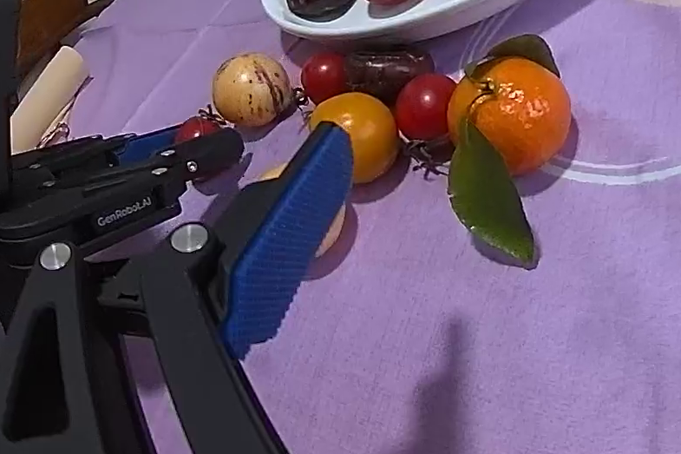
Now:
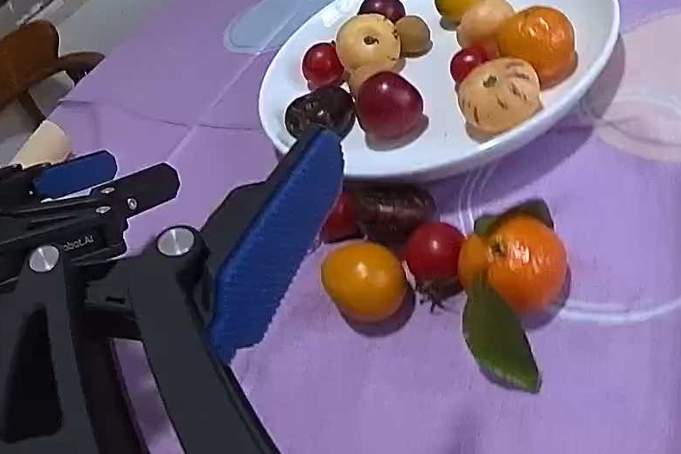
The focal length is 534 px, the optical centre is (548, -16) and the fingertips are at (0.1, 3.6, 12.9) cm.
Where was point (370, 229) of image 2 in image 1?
[360, 87]
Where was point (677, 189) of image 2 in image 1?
out of view
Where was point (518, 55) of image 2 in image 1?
out of view
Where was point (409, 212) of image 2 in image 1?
[402, 68]
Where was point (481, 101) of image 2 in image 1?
out of view
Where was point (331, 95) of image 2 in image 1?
out of view
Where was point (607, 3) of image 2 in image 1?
out of view
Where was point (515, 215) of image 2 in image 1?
[511, 57]
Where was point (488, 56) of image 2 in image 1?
out of view
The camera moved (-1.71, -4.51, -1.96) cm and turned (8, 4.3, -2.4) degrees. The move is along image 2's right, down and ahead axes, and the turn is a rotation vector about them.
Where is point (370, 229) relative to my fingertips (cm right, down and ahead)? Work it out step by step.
In image 1: (360, 87)
Lens distortion: too large to triangulate
Depth by eye ≈ 22.9 cm
Right of the camera ≈ -8.6 cm
Down from the camera ≈ 11.9 cm
From the fingertips = (right, down, depth) - fingertips = (-8.6, 11.9, 22.9) - (0.1, 3.6, 12.9) = (-8.7, 8.3, 10.0) cm
Would closing now pinch that exact spot? no
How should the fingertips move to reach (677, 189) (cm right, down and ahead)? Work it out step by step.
In image 1: out of view, so can't triangulate
Depth by eye ≈ 25.0 cm
Right of the camera ≈ 6.5 cm
Down from the camera ≈ 10.3 cm
From the fingertips = (right, down, depth) - fingertips = (6.5, 10.3, 25.0) - (0.1, 3.6, 12.9) = (6.4, 6.7, 12.1) cm
Would closing now pinch that exact spot? no
